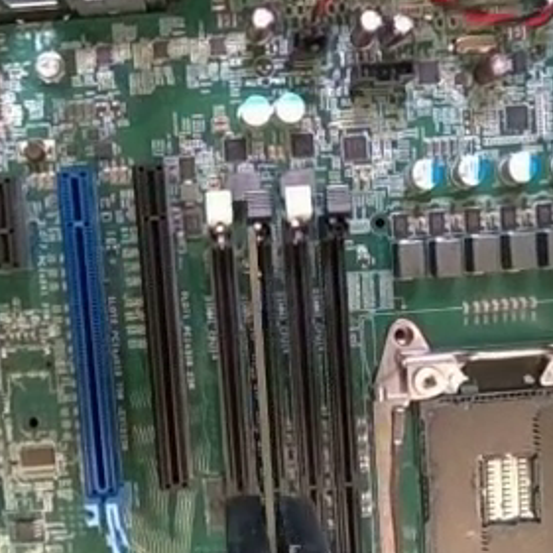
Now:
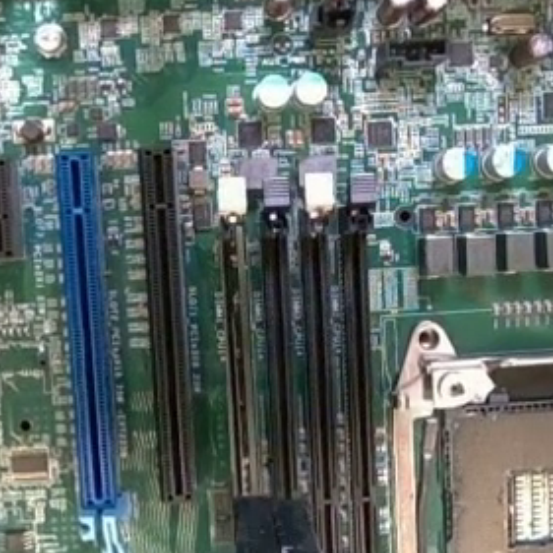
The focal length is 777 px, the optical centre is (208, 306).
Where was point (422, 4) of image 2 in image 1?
[390, 29]
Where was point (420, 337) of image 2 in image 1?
[395, 334]
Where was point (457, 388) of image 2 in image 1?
[430, 381]
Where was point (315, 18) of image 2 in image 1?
[292, 43]
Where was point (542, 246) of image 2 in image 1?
[506, 249]
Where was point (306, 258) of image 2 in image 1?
[288, 264]
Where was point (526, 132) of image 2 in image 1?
[490, 143]
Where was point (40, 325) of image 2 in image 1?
[45, 330]
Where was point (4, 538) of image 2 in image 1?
[16, 526]
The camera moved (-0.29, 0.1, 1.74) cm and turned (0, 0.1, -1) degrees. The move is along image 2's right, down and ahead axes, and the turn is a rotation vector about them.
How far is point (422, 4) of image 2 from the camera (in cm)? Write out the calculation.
Same point in image 1: (390, 29)
Lens distortion: small
Corrected for the turn = (390, 29) rotated by (0, -0.1, 1) degrees = (393, 32)
Shift in x = 393 - 422 = -29 px
Pixels from centre = 393 - 208 = 185 px
Depth = (focal length * move right - pixels from centre * move ahead) / shift = (777 * (-0.29) - 185 * 1.74) / (-29) = (-225.33 - 321.9) / (-29) = -547.23 / (-29) = 18.9 cm
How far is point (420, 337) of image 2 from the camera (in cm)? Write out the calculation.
Same point in image 1: (395, 334)
Lens distortion: small
Corrected for the turn = (395, 334) rotated by (0, -0.1, 1) degrees = (393, 337)
Shift in x = 393 - 420 = -27 px
Pixels from centre = 393 - 208 = 185 px
Depth = (focal length * move right - pixels from centre * move ahead) / shift = (777 * (-0.29) - 185 * 1.74) / (-27) = (-225.33 - 321.9) / (-27) = -547.23 / (-27) = 20.3 cm
